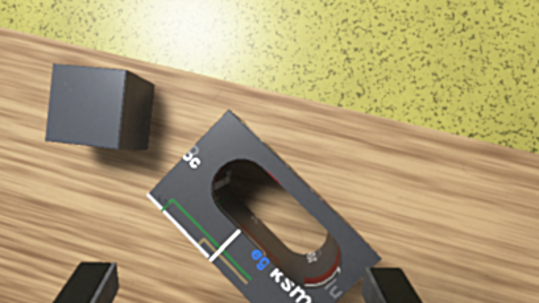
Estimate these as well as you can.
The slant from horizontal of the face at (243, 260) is 0°.
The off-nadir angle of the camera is 2°.
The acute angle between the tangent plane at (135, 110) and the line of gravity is 0°.
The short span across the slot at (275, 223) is 3.3cm.
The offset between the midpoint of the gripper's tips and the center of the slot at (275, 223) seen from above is 1.6cm.
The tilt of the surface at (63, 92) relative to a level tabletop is 0°.
